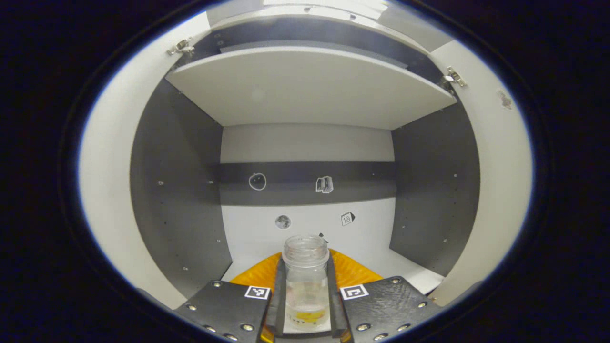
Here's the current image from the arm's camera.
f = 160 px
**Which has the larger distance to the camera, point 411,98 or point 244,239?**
Farther: point 244,239

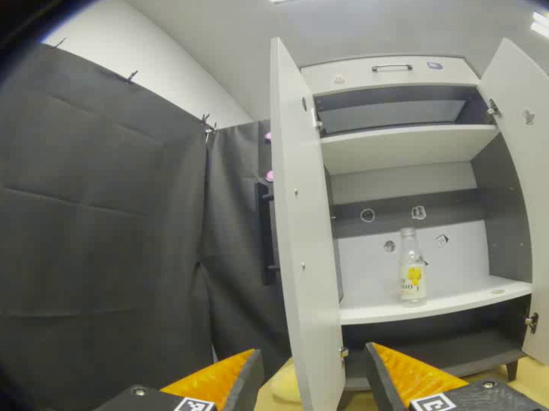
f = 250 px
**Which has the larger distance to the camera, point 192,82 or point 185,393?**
Farther: point 192,82

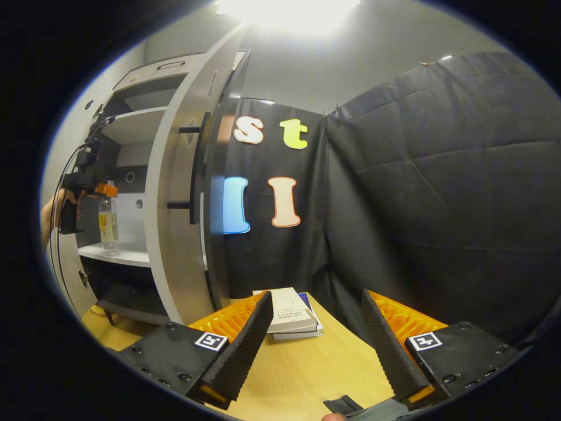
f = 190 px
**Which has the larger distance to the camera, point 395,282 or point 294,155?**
Farther: point 294,155

